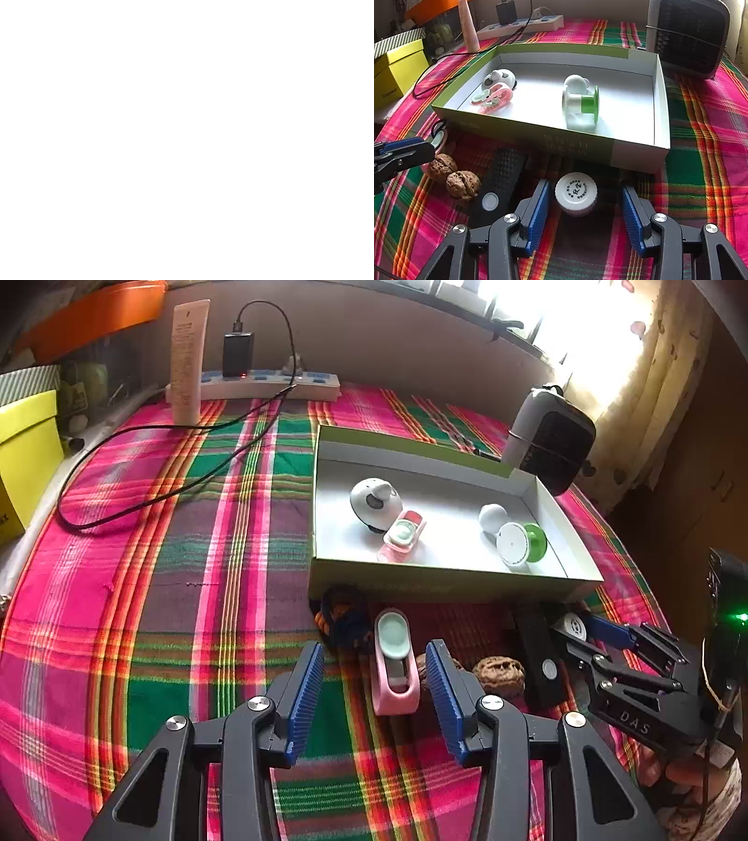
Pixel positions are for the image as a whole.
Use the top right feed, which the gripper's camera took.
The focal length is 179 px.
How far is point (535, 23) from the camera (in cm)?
35.1
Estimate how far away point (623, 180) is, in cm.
13.0
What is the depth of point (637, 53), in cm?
19.6
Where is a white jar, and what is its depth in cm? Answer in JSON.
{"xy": [576, 193], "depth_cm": 10.7}
